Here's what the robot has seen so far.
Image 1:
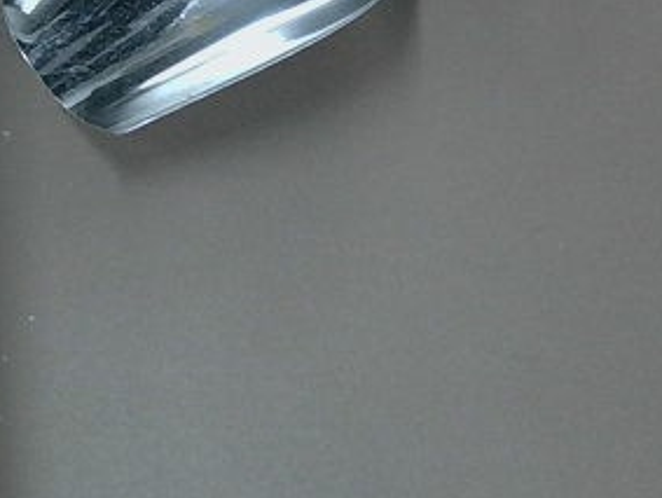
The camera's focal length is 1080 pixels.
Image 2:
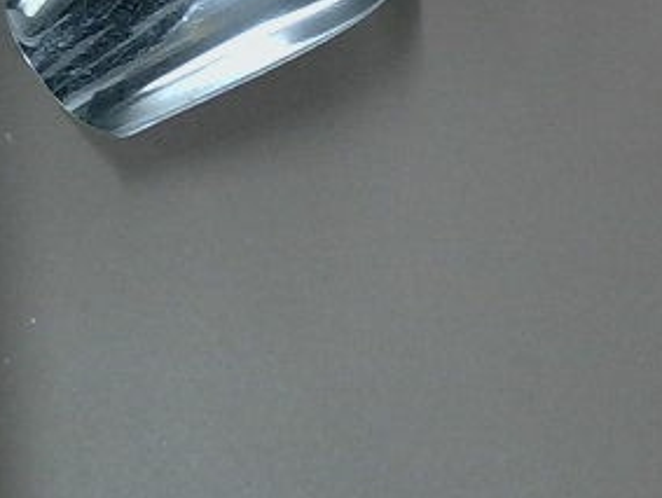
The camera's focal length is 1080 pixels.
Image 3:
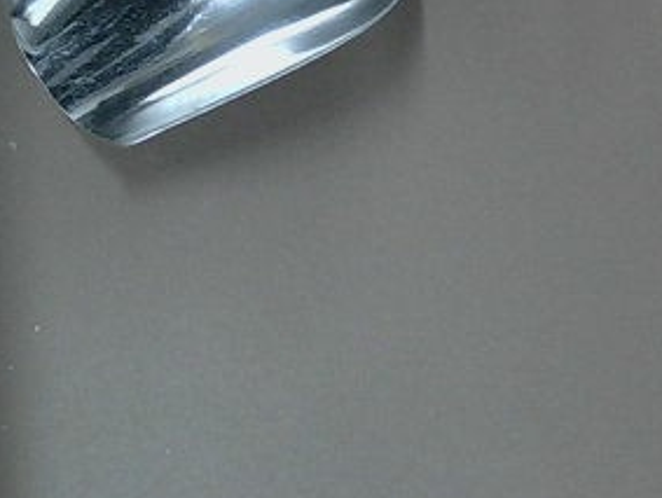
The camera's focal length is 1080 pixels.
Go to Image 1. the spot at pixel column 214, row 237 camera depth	15 in
